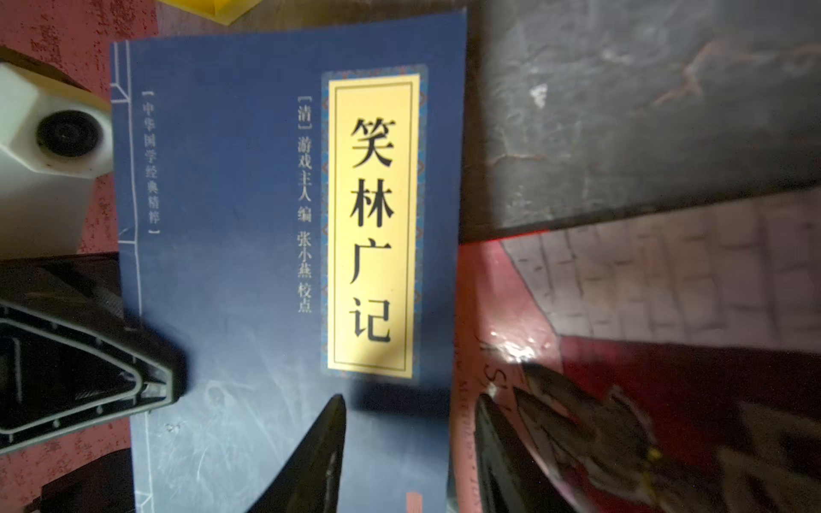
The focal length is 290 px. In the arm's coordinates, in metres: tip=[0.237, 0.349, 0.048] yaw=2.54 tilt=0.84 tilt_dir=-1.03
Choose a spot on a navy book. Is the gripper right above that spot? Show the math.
Navy book: pixel (289, 140)
Where the gripper would land: (402, 413)
Gap right in the picture ≈ -0.036 m
Gap up in the picture ≈ 0.083 m
Picture right, in the arm's axes = (cos(yaw), sin(yaw)) = (cos(2.54), sin(2.54)) = (-0.824, 0.566)
Picture up, in the arm's axes = (-sin(yaw), cos(yaw)) = (-0.566, -0.824)
Move = gap right × picture right + gap up × picture up = -0.036 × (-0.824, 0.566) + 0.083 × (-0.566, -0.824) = (-0.017, -0.089) m
Goal = tip + move = (0.237, 0.349) + (-0.017, -0.089) = (0.220, 0.260) m
Distance to move = √((-0.017)² + (-0.089)²) = 0.091 m
Lined up (within 0.02 m)? 0.091 ≥ 0.02, so no
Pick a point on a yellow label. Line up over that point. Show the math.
Yellow label: pixel (372, 105)
Where the gripper would land: (402, 413)
Gap right in the picture ≈ -0.013 m
Gap up in the picture ≈ 0.091 m
Picture right, in the arm's axes = (cos(yaw), sin(yaw)) = (cos(2.54), sin(2.54)) = (-0.824, 0.566)
Picture up, in the arm's axes = (-sin(yaw), cos(yaw)) = (-0.566, -0.824)
Move = gap right × picture right + gap up × picture up = -0.013 × (-0.824, 0.566) + 0.091 × (-0.566, -0.824) = (-0.041, -0.082) m
Goal = tip + move = (0.237, 0.349) + (-0.041, -0.082) = (0.196, 0.267) m
Distance to move = √((-0.041)² + (-0.082)²) = 0.092 m
Already lined up (within 0.02 m)? 0.092 ≥ 0.02, so no
